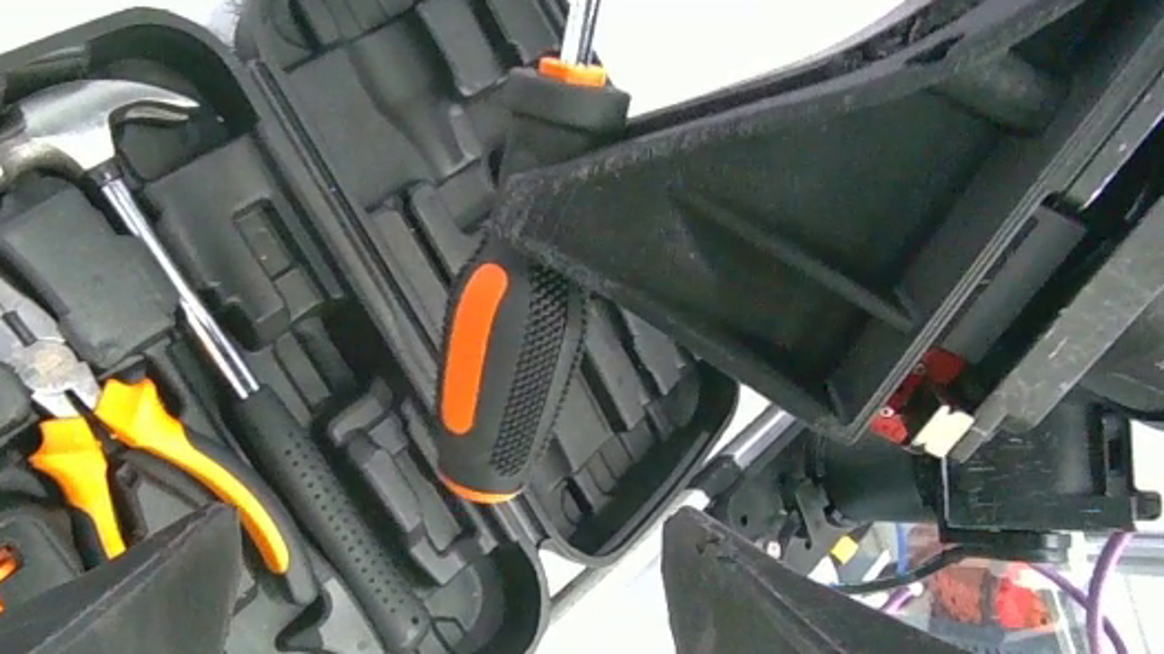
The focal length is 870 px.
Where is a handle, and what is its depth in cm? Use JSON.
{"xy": [289, 455], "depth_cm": 28.0}
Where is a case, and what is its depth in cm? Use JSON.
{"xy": [322, 205], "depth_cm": 28.4}
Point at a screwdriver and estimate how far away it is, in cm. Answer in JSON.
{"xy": [515, 329], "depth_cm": 17.3}
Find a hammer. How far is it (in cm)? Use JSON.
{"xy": [56, 129], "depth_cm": 24.5}
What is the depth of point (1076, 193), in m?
0.132
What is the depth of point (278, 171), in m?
0.279
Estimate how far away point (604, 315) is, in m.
0.371
